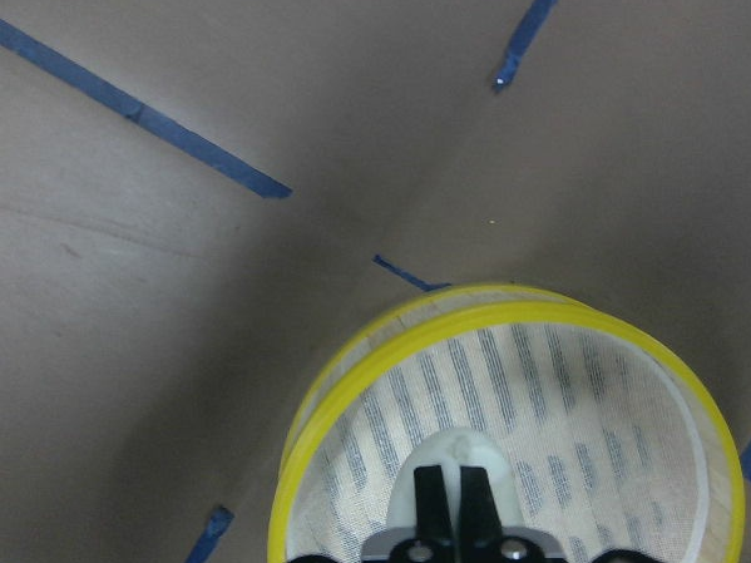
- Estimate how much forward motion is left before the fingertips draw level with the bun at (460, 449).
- It's 0.9 cm.
